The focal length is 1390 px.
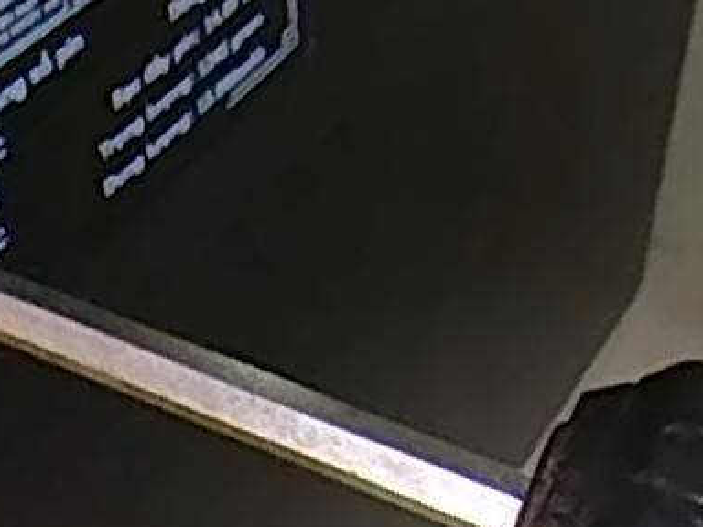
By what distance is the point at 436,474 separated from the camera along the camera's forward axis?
133mm

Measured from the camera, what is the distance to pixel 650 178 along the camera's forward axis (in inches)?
33.59

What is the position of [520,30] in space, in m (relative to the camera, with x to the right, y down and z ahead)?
(0.094, -0.131, 0.796)

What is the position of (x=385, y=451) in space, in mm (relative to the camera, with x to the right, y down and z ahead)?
(3, 18, 134)

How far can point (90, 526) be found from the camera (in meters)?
0.67

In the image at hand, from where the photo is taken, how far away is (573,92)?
2.673 ft

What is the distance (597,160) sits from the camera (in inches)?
32.55

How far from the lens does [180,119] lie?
1.080 ft

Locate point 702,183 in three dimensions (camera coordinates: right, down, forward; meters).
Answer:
(0.223, -0.052, 0.934)

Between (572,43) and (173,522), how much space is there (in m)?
0.35

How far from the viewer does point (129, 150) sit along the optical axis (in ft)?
1.03

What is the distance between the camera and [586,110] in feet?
2.71

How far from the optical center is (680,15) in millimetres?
791
